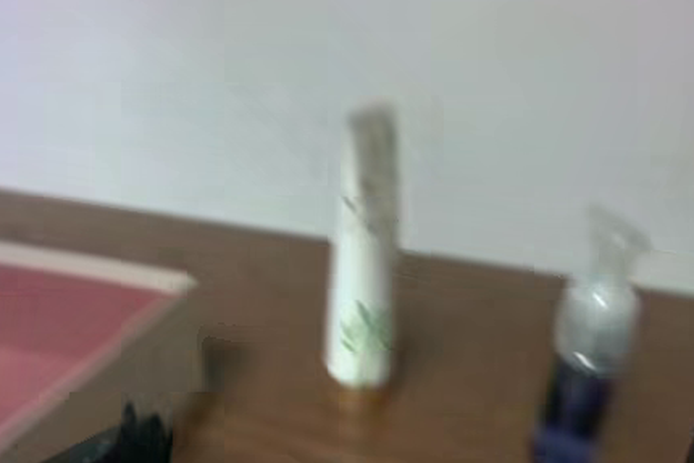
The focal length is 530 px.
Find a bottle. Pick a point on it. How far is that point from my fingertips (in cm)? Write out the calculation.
Where the fingertips would meet: pixel (425, 459), depth ~ 9.5 cm
Bottle: pixel (597, 312), depth ~ 29.6 cm
Ahead = object depth - fingertip depth = 29.6 - 9.5 = 20.1 cm
Right of the fingertips ~ 9.7 cm
Down from the fingertips ~ -0.9 cm
Distance = sqrt(ahead**2 + right**2 + down**2) = sqrt(20.1**2 + 9.7**2 + (-0.9)**2) = 22.3 cm
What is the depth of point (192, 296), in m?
0.346
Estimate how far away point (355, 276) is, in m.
0.334
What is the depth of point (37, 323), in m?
0.376
